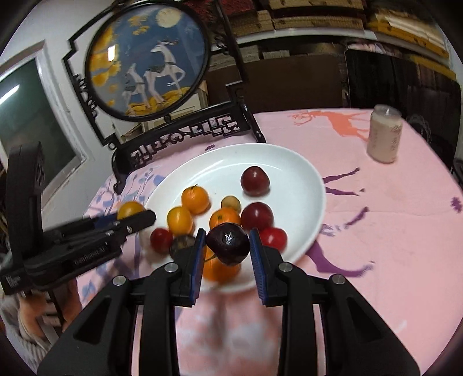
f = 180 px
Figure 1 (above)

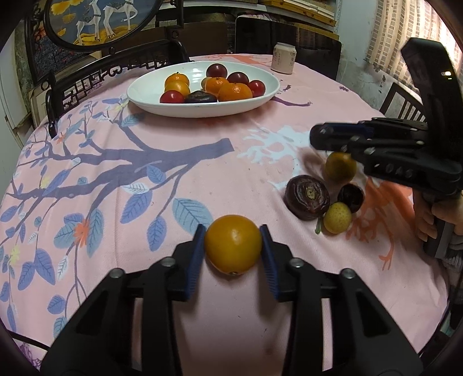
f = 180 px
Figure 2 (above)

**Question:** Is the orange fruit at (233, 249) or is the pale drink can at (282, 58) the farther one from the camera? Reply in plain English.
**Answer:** The farther one is the pale drink can.

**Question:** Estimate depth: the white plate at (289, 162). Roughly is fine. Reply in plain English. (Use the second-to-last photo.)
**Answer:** It's about 26 centimeters away.

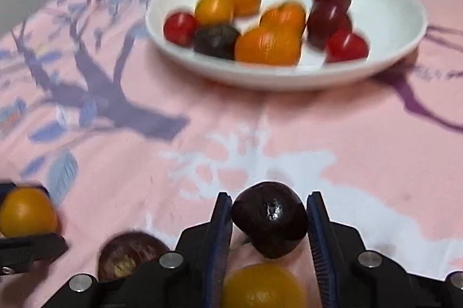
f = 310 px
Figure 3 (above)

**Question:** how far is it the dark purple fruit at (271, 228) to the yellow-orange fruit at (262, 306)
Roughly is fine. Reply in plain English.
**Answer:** approx 3 centimeters

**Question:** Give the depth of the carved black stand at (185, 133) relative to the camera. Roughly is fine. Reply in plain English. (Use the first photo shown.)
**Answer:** That's 41 centimeters.

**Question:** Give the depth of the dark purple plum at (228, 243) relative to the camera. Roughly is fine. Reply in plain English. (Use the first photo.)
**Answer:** Estimated at 11 centimeters.

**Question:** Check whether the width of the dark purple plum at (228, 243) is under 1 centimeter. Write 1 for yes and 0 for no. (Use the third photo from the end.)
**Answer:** 0

